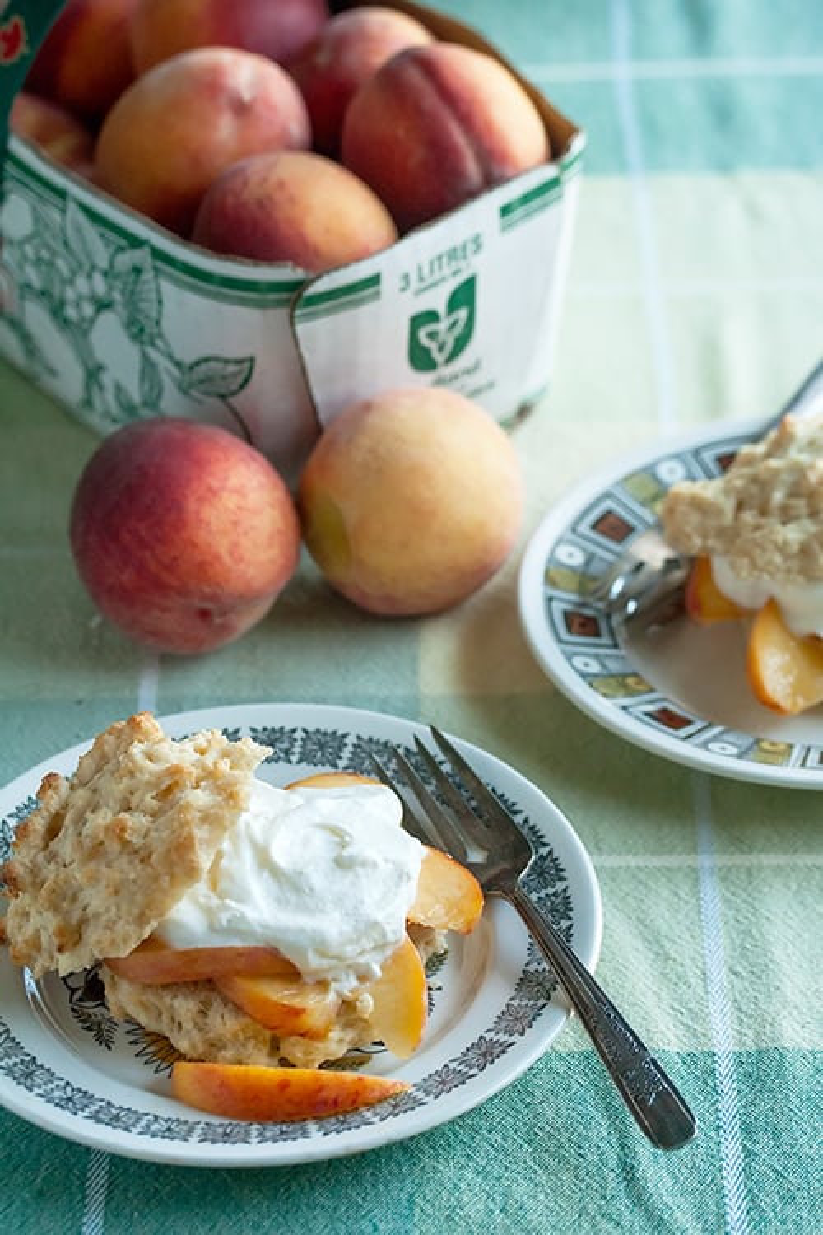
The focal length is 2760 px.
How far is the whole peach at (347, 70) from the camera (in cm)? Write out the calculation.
Endpoints: (414, 19), (313, 145)
Actual size ~ 5.5 cm
Size in the image = sqrt((414 - 313)**2 + (145 - 19)**2) = 161 px
Depth = focal length * actual size / size in the image = 2760 * 5.5 / 161 = 94.3 cm
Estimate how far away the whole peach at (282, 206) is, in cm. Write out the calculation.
Endpoints: (206, 193), (397, 235)
Actual size ~ 6.2 cm
Size in the image = sqrt((397 - 206)**2 + (235 - 193)**2) = 196 px
Depth = focal length * actual size / size in the image = 2760 * 6.2 / 196 = 87.3 cm
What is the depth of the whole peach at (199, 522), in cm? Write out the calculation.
Endpoints: (184, 420), (184, 654)
Actual size ~ 7.1 cm
Size in the image = 654 - 420 = 234 px
Depth = focal length * actual size / size in the image = 2760 * 7.1 / 234 = 83.7 cm
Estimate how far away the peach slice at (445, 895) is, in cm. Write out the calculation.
Endpoints: (442, 852), (422, 929)
Actual size ~ 2.0 cm
Size in the image = sqrt((442 - 422)**2 + (929 - 852)**2) = 80 px
Depth = focal length * actual size / size in the image = 2760 * 2.0 / 80 = 69.0 cm
